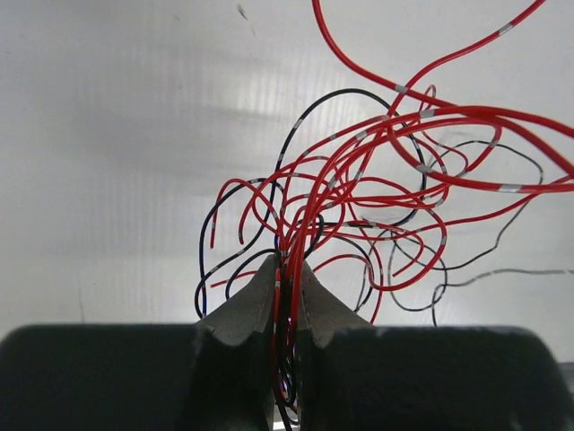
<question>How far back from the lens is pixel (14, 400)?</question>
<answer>0.028 metres.</answer>
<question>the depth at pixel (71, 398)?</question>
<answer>0.028 metres.</answer>
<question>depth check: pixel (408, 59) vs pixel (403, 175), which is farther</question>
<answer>Pixel (403, 175).</answer>
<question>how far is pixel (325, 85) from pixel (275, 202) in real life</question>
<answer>0.077 metres.</answer>
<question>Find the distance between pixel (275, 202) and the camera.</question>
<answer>0.222 metres.</answer>
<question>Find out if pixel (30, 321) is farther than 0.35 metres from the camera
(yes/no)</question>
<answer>No.</answer>
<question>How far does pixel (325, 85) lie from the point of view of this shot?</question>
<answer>0.202 metres.</answer>
